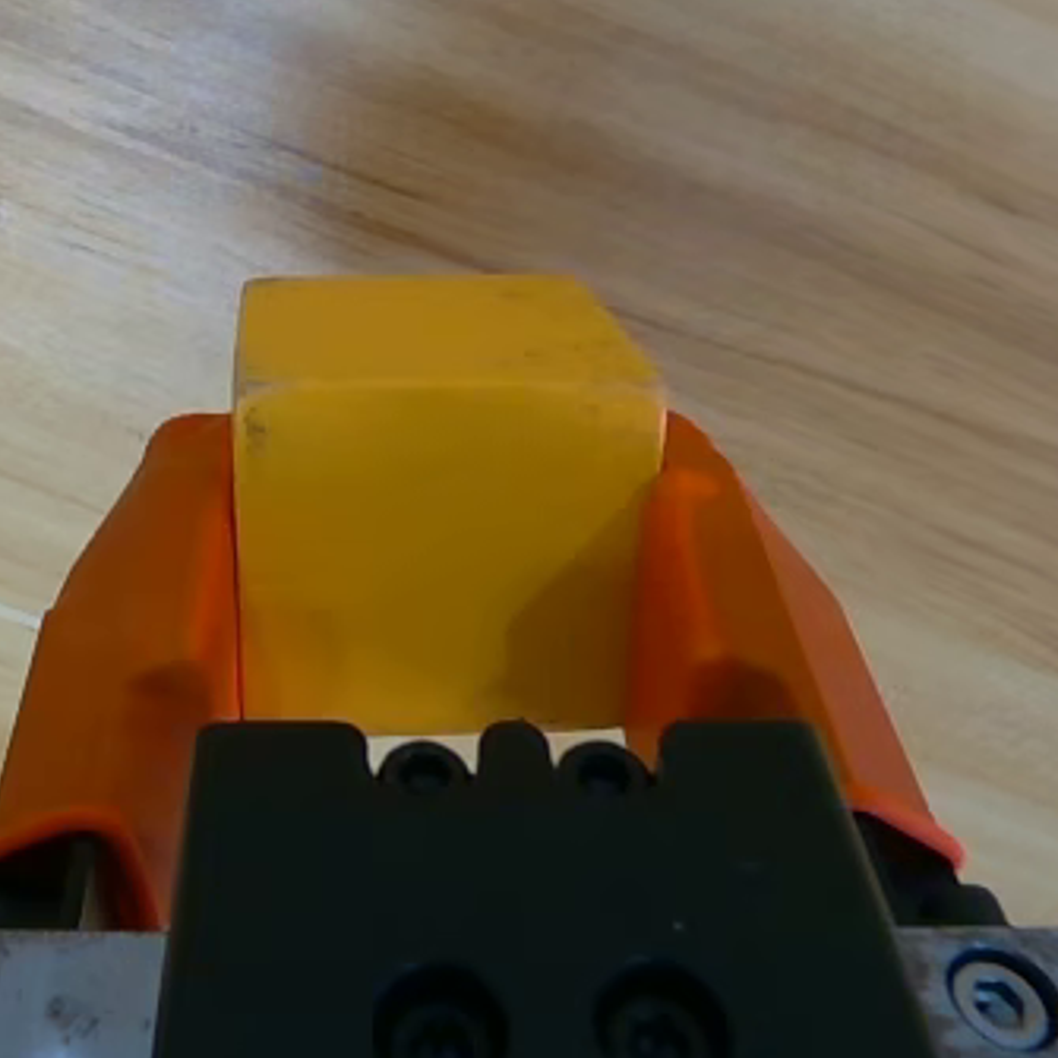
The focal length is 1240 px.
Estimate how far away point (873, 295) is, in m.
0.20
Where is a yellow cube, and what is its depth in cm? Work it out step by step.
Location: (446, 437)
Opposite edges: (238, 508), (639, 502)
Size in pixels = √((639 - 238)² + (508 - 502)²) = 401 px
True size ≈ 4.0 cm
Distance = focal length · true size / size in pixels = 1240 · 4.0 / 401 = 12.4 cm
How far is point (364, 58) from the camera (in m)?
0.19
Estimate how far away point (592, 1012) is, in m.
0.06
